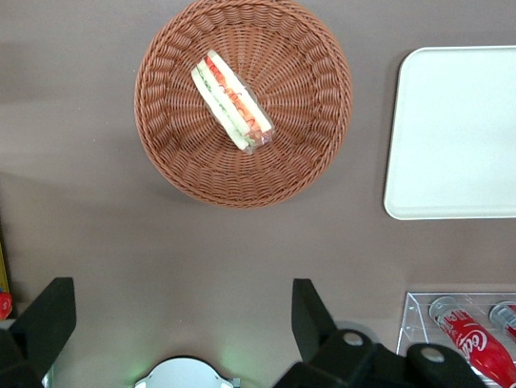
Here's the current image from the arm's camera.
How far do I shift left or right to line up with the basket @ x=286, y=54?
Best guess: 11.5 cm to the right.
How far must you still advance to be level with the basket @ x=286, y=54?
Roughly 38.0 cm ahead of the tips.
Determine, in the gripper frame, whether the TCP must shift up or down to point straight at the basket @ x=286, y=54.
Shift up.
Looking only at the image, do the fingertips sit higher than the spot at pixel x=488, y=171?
No.
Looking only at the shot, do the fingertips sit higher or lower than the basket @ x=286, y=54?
The fingertips are lower in the shot.
